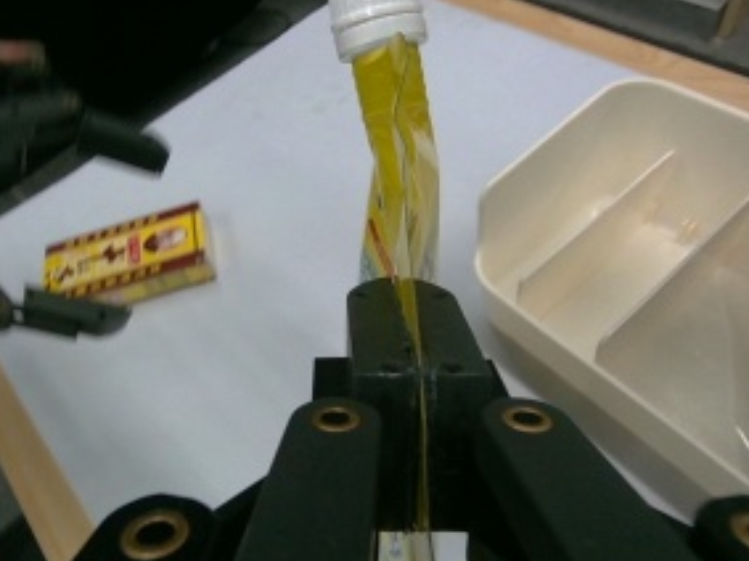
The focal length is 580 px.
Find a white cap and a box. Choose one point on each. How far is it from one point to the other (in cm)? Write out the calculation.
White cap: pixel (361, 6), depth: about 10.7 cm
Box: pixel (125, 263), depth: about 40.0 cm
Gap in the image plane: about 15.9 cm
Depth gap = 40.0 - 10.7 = 29.3 cm
Straight-line distance = sqrt(gap in the image plane^2 + depth gap^2) = sqrt(15.9^2 + 29.3^2) = 33.3 cm
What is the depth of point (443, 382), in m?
0.081
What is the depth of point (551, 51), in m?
0.479
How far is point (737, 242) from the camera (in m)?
0.318
